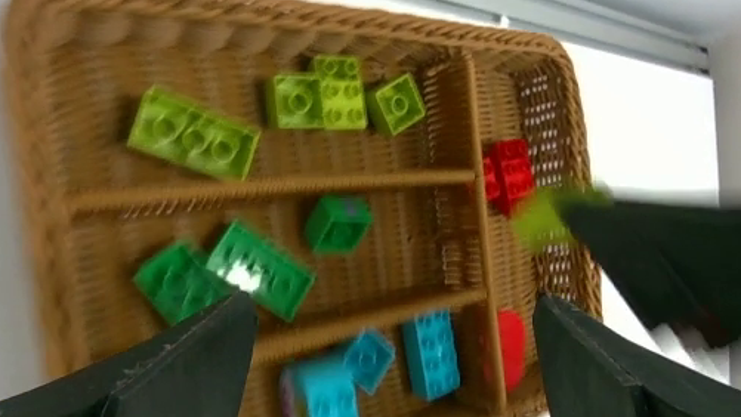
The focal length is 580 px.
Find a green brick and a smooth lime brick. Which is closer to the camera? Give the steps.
Green brick: at (178, 130), depth ≈ 30.9 cm
Smooth lime brick: at (394, 104), depth ≈ 40.7 cm
Compare the depths: 30.9 < 40.7
Closer: green brick
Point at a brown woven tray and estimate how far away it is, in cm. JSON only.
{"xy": [89, 40], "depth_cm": 29.6}
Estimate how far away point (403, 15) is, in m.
0.37
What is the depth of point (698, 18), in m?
0.70
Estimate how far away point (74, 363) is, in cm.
25.1
